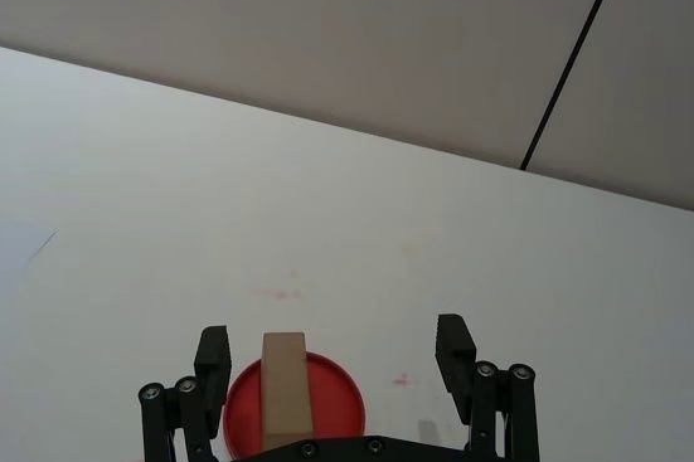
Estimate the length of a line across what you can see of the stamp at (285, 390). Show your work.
Actual size ~ 2.0 cm
Endpoints: (260, 391), (308, 390)
Apparent size = sqrt((308 - 260)**2 + (391 - 390)**2) = 48 px
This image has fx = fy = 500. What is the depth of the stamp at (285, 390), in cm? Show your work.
Distance from the camera = focal length * actual size / apparent size = 500 * 2.0 / 48 = 20.8 cm
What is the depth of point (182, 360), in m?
0.261
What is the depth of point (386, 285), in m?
0.315
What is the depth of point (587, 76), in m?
0.367
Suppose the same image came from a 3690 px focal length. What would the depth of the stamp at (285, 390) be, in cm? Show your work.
Distance from the camera = focal length * actual size / apparent size = 3690 * 2.0 / 48 = 153.8 cm
